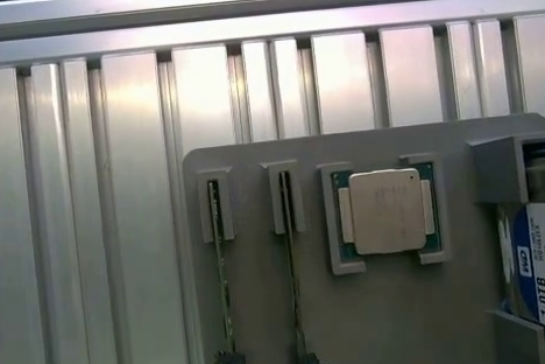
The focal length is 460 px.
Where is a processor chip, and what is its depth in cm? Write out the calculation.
Location: (388, 214)
Opposite edges: (386, 171), (393, 252)
Apparent span = √((393 − 386)² + (252 − 171)²) = 81 px
Actual span ≈ 4.3 cm
Depth = focal length × actual span / apparent span = 460 × 4.3 / 81 = 24.4 cm
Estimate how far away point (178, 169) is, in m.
0.259
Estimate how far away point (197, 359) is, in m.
0.255
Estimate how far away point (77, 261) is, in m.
0.256
